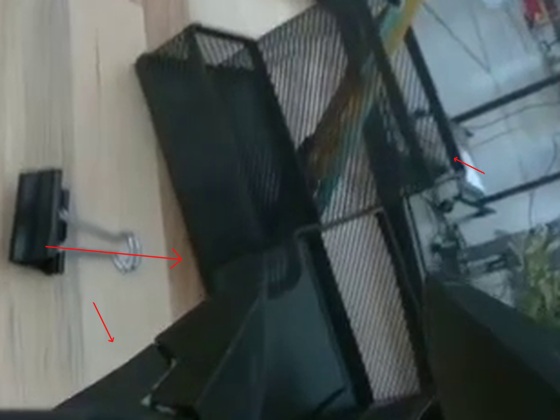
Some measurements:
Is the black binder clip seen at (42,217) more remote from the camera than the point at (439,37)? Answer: No
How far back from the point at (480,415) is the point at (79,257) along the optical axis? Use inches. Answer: 5.5 in
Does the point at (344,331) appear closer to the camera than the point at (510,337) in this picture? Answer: No
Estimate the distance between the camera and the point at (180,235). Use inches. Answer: 10.6 in
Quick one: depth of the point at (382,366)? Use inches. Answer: 14.4 in
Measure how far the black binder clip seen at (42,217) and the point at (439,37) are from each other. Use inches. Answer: 140.5 in
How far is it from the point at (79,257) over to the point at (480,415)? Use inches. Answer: 6.8 in
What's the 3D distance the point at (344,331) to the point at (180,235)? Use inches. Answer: 5.0 in
